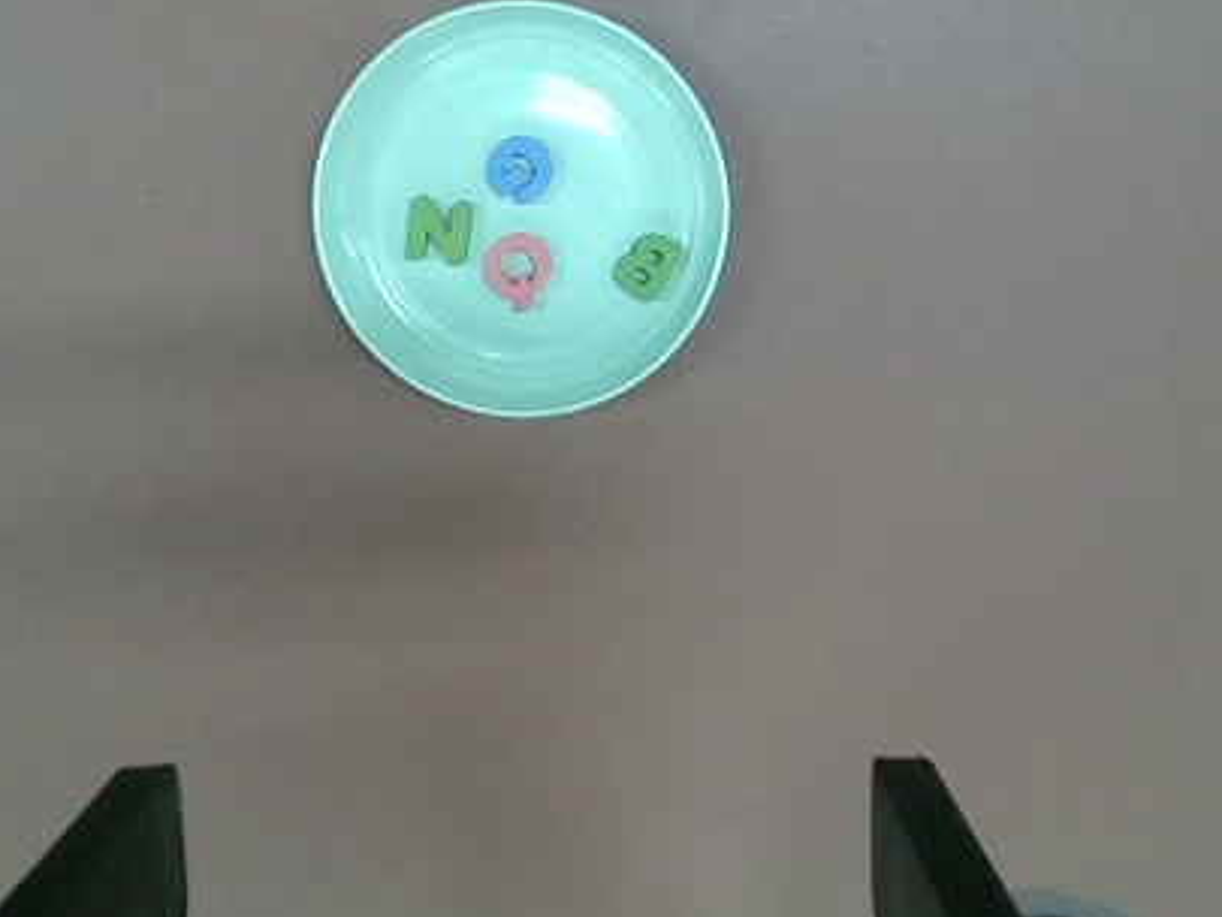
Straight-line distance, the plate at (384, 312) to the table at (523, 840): 305 mm.
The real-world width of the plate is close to 200 mm.
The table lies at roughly 646 mm from the camera.
